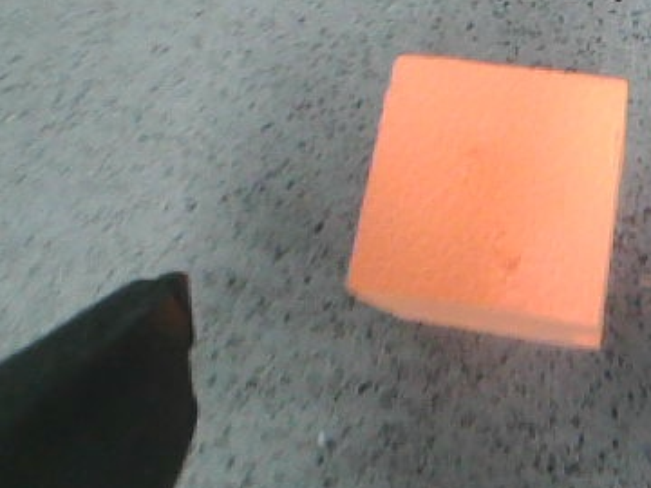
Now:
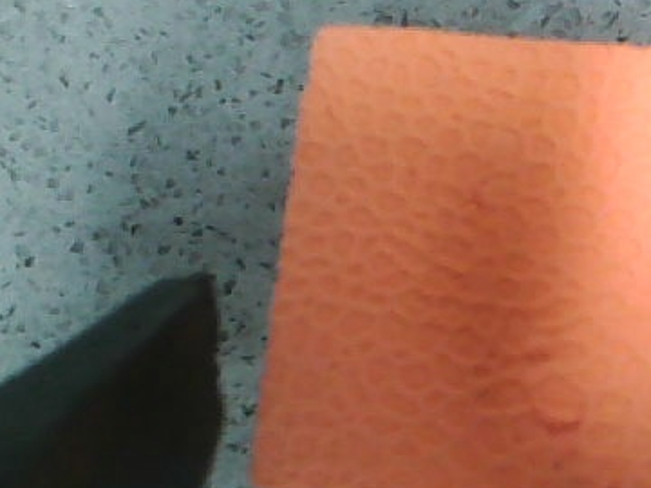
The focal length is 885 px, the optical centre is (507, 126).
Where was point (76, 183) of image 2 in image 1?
[227, 158]
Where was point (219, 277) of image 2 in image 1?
[314, 221]
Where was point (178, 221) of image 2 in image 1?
[289, 185]
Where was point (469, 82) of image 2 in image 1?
[473, 93]
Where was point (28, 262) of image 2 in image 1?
[192, 207]
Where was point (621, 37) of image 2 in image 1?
hidden
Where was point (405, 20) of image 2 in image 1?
hidden
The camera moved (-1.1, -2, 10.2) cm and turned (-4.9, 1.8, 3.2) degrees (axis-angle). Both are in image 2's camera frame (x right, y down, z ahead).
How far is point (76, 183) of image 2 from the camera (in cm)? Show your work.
In image 1: (227, 158)
Lens distortion: small
Without the rotation = (227, 158) rotated by (4.9, -1.8, -3.2) degrees = (196, 99)
Disparity in x = 196 − 76 = 120 px
Pixels from centre = 196 − 507 = -311 px
Depth = (focal length × move right − pixels from centre × move ahead) / disparity = (885 × (-1.1) − (-311) × 10.2) / 120 = (-973.5 − (-3172.2)) / 120 = 2198.7 / 120 = 18.3 cm
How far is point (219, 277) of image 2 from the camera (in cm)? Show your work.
In image 1: (314, 221)
Lens distortion: small
Without the rotation = (314, 221) rotated by (4.9, -1.8, -3.2) degrees = (289, 157)
Disparity in y = 157 − 277 = -120 px
Pixels from centre = 157 − 126 = 31 px
Depth = (focal length × move down − pixels from centre × move ahead) / disparity = (885 × (-2) − 31 × 10.2) / (-120) = (-1770 − 316.2) / (-120) = -2086.2 / (-120) = 17.4 cm
